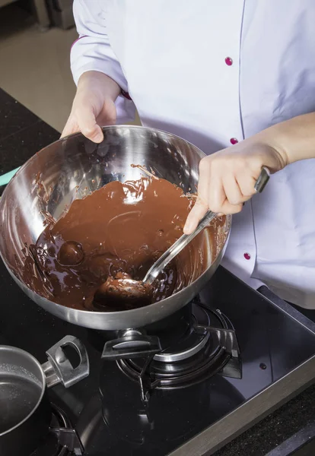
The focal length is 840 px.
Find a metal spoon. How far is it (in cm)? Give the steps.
Location: (193, 235)
Opposite edges: (143, 279), (268, 171)
Size in the image = sqrt((268 - 143)**2 + (279 - 171)**2) = 165 px
Real size ~ 21.6 cm
Depth = focal length * real size / size in the image = 840 * 21.6 / 165 = 110.0 cm
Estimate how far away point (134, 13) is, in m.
1.18
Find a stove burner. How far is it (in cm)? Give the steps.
Location: (189, 355)
Opposite edges: (135, 381), (234, 334)
Size in the image = sqrt((234 - 135)**2 + (381 - 334)**2) = 110 px
Real size ~ 13.9 cm
Depth = focal length * real size / size in the image = 840 * 13.9 / 110 = 106.1 cm
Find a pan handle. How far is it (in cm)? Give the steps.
Location: (132, 346)
Opposite edges: (103, 350), (159, 342)
Size in the image = sqrt((159 - 103)**2 + (350 - 342)**2) = 57 px
Real size ~ 6.9 cm
Depth = focal length * real size / size in the image = 840 * 6.9 / 57 = 101.7 cm
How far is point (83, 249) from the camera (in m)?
1.18
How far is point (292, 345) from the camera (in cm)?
108.3
